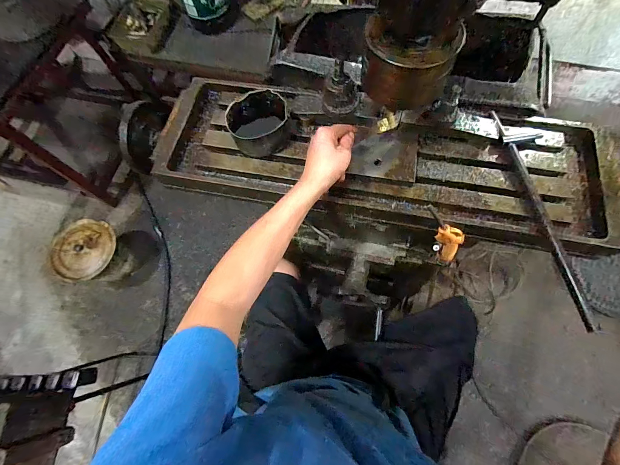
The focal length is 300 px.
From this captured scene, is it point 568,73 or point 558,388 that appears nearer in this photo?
point 558,388

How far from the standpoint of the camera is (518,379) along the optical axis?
1191mm

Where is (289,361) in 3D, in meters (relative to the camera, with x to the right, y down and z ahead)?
(-0.041, 0.260, 0.604)

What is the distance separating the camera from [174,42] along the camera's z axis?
4.276ft

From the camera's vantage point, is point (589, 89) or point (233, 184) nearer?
point (233, 184)

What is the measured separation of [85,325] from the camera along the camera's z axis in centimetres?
129.5

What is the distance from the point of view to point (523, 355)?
4.181 feet

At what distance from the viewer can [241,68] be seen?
4.635 ft

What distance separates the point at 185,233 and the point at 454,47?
4.536 feet

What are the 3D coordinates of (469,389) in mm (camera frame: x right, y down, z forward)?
(628, 618, 1179)

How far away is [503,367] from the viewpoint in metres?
1.175

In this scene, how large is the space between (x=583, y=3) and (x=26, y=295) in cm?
272.2

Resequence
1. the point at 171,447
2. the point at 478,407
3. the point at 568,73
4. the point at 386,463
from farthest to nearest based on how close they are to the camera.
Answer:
the point at 568,73 → the point at 478,407 → the point at 386,463 → the point at 171,447

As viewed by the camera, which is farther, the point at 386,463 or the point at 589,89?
the point at 589,89

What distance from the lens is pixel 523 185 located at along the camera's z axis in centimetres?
49.4

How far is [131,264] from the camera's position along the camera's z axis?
55.13 inches

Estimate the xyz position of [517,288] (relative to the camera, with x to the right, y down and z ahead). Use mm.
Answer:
(876, 239, 1266)

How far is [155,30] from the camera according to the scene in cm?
128.5

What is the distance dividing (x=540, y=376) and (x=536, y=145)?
1154 mm

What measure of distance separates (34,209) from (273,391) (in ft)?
6.003

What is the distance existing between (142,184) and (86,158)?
667mm

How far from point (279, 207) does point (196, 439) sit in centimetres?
26.1

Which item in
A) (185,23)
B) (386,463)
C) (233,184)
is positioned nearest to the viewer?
(386,463)
